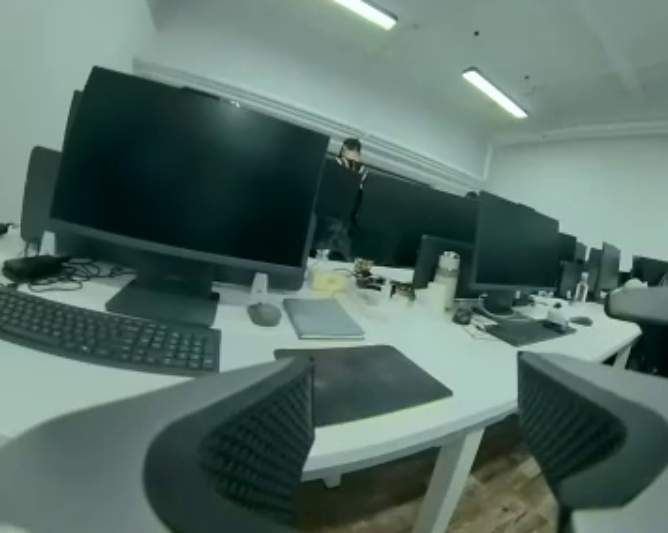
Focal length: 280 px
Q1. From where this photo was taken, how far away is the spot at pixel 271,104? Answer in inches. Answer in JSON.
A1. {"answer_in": 125.4}

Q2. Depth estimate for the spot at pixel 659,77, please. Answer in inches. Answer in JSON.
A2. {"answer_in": 55.5}

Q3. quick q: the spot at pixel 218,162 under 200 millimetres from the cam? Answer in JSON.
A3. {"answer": false}

